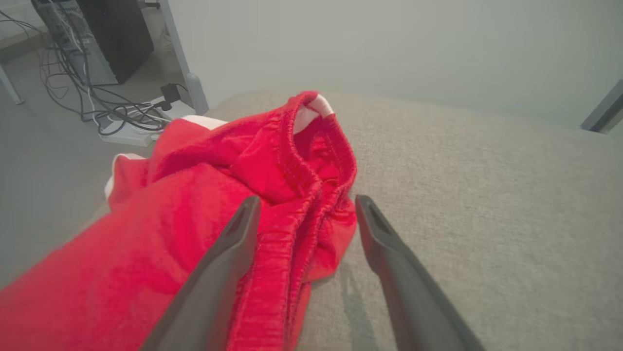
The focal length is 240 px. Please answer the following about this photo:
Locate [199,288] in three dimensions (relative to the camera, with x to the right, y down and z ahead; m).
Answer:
(-0.030, 0.027, 0.064)

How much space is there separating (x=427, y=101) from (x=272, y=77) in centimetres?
38.5

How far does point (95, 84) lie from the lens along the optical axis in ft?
3.440

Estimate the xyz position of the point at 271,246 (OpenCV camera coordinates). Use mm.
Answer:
(-15, 23, 92)

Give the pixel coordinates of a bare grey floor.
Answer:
[39,160]

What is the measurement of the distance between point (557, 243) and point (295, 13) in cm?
56.9

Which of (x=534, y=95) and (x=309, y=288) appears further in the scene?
(x=534, y=95)

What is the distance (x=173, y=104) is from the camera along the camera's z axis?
1037 mm

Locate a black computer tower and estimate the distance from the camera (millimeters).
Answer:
[116, 39], 1070 millimeters

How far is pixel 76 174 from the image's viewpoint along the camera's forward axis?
0.791 meters

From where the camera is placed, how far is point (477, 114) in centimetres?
27.9

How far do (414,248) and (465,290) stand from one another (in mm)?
34

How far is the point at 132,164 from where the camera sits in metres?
0.157

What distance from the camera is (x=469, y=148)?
0.225m

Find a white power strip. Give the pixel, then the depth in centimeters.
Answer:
[127,139], 89.3 centimeters

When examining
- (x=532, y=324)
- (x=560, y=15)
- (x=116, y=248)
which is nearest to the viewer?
(x=116, y=248)

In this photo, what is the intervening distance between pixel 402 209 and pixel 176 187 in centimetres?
14.5

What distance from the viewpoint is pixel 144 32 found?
1.383 m

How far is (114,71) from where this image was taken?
1055 millimetres

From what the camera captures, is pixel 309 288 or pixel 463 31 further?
pixel 463 31
